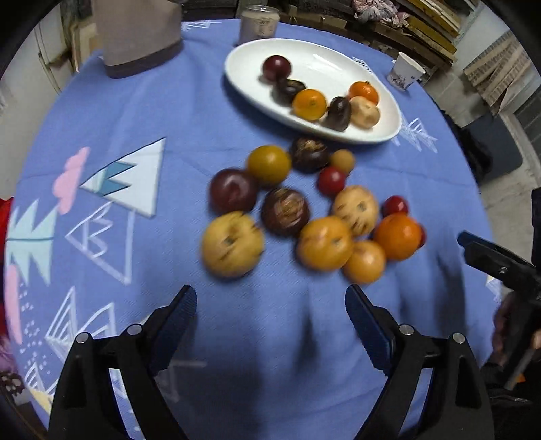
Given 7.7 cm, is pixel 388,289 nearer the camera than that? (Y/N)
N
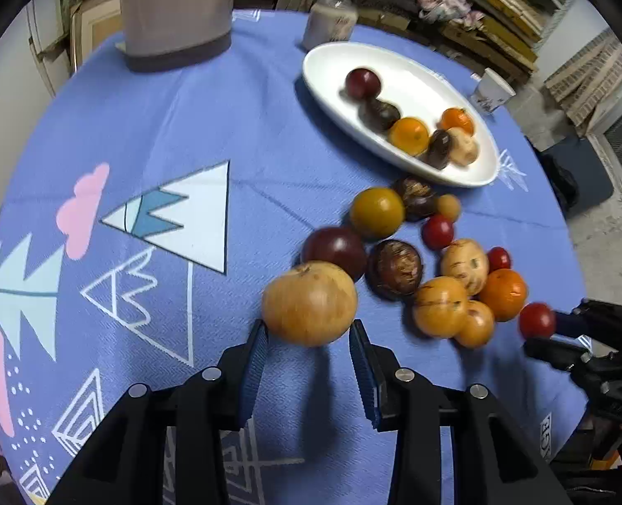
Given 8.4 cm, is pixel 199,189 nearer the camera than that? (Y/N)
N
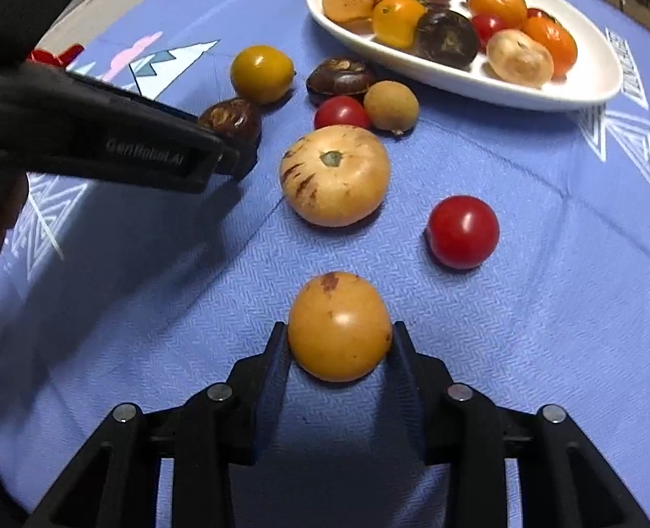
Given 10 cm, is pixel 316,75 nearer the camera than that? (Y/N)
N
